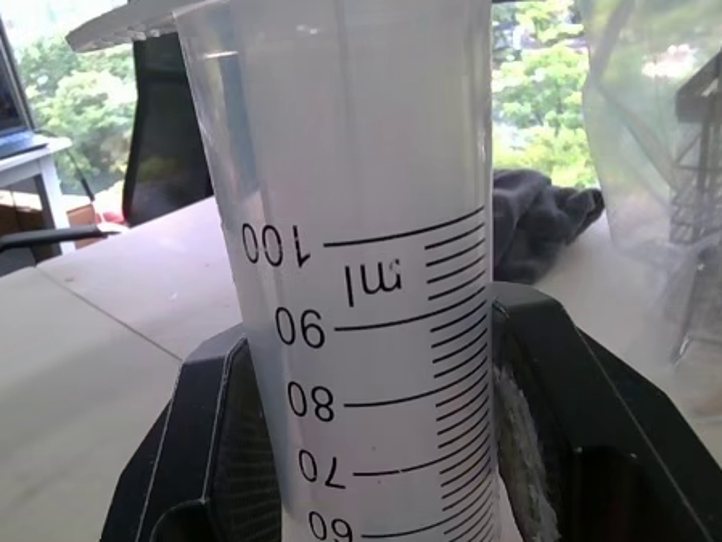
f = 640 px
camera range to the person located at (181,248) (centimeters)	Not in the image.
